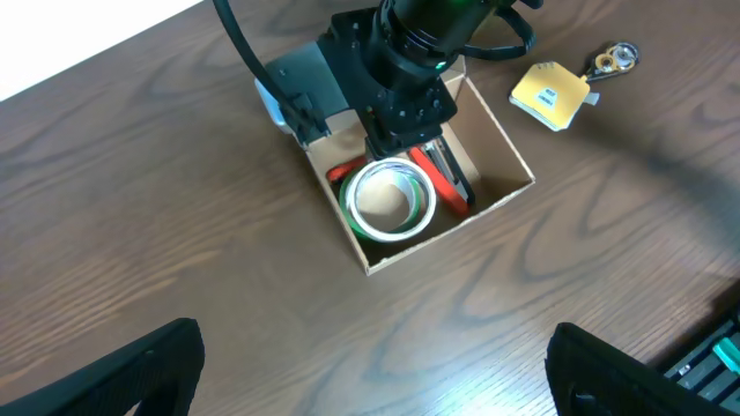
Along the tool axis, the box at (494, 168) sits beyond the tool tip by 0.337m.
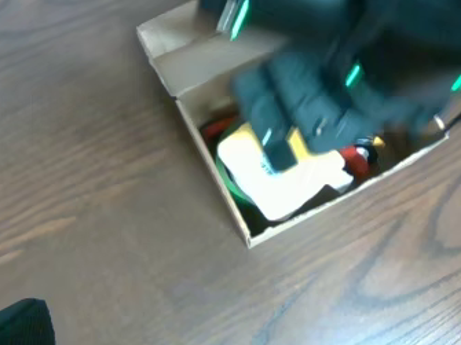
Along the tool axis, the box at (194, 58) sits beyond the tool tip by 0.363m.
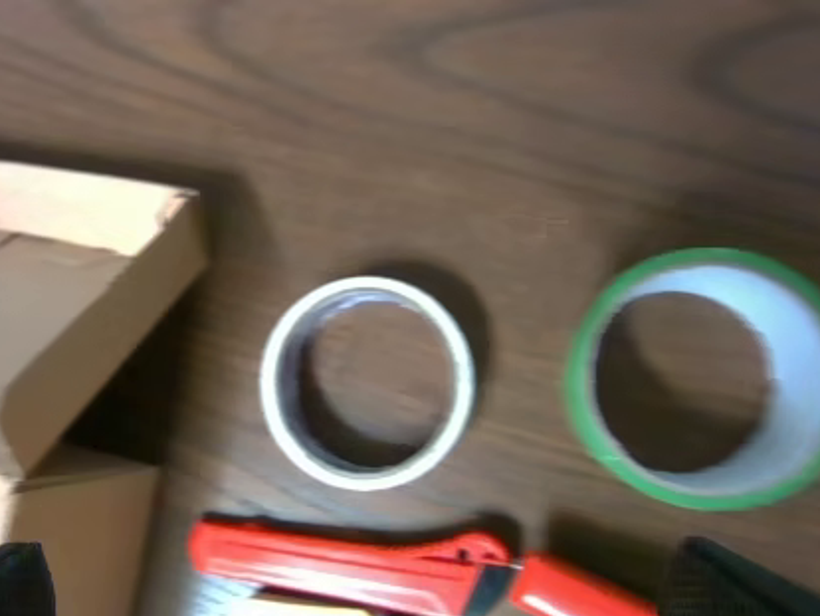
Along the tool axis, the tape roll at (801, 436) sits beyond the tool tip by 0.127m.
